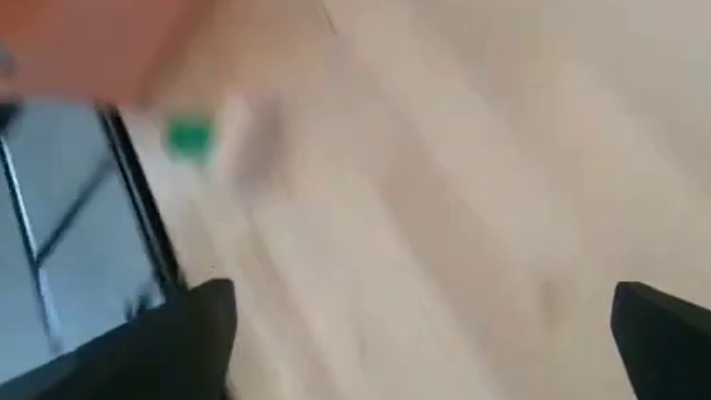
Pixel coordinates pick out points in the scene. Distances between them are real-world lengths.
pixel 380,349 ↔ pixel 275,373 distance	9 cm.
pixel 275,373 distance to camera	38 cm.
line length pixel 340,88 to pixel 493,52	11 cm.
